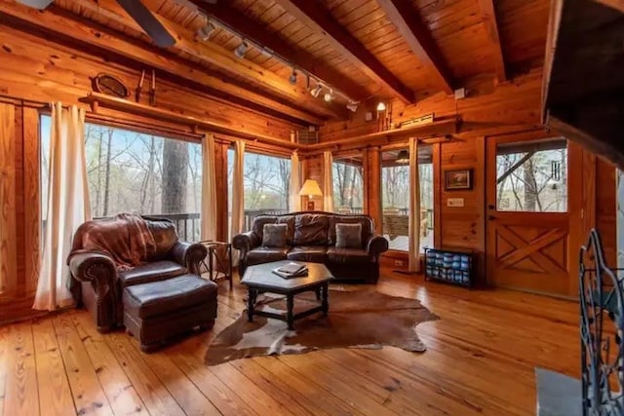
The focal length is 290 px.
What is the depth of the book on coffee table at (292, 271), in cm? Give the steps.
Edge pixels: (272, 272), (307, 267)
Physical size ≈ 34.9 cm
Apparent size = √((307 − 272)² + (272 − 267)²) = 35 px
Distance = focal length × physical size ÷ apparent size = 290 × 34.9 ÷ 35 = 289.2 cm
